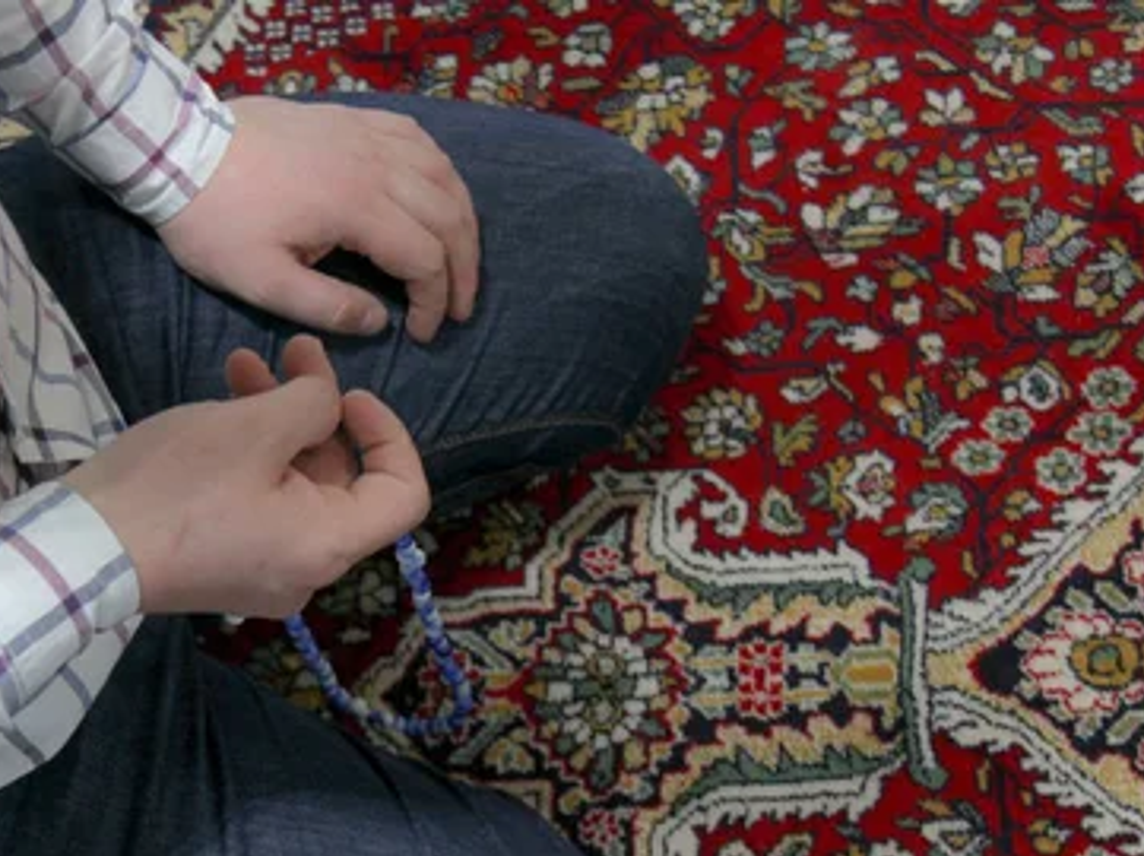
Depth of the beaded string from the viewer? Answer in mm.
1122
How far would I have to move to get from the beaded string at (432, 645) to the spot at pixel (790, 464) in a straight line? Answer in mm.
215
depth of the spot at pixel (911, 775)
Answer in mm.
1138
From where this photo was taken, how far away is the spot at pixel (777, 52)? Answer in mm.
1281
What's the depth to the spot at pixel (283, 832)? Answer in mm.
965
In this picture, how far from the camera is the spot at pixel (790, 464)? Answer in mm.
1192
